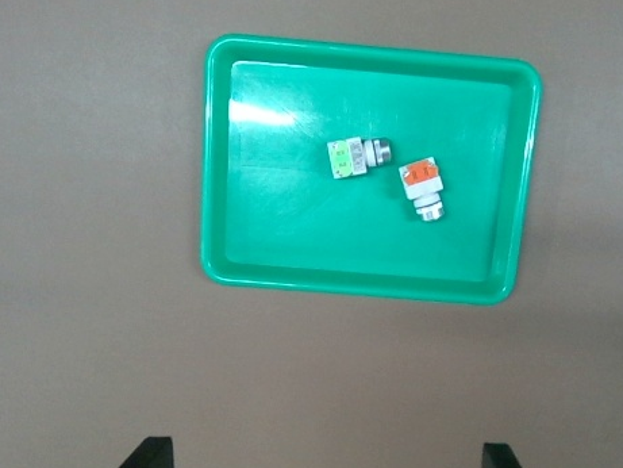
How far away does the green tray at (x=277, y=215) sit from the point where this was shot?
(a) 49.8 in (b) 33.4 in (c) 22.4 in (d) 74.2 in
c
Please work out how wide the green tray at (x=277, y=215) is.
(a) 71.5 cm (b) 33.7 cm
b
